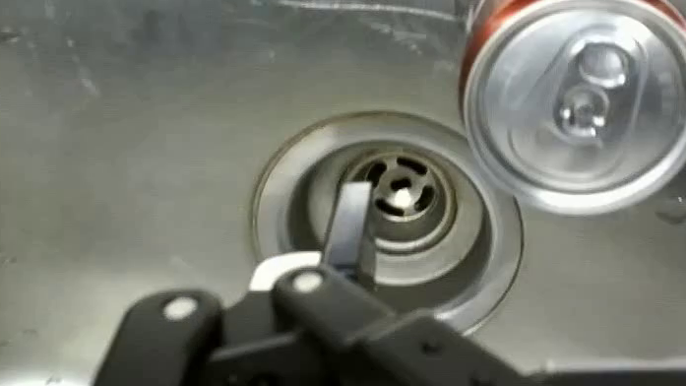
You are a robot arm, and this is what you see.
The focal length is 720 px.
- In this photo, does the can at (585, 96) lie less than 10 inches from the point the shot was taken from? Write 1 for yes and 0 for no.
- 1
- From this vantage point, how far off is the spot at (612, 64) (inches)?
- Around 5.9 inches
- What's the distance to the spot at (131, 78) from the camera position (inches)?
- Around 11.3 inches
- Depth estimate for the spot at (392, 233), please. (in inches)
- Around 13.1 inches
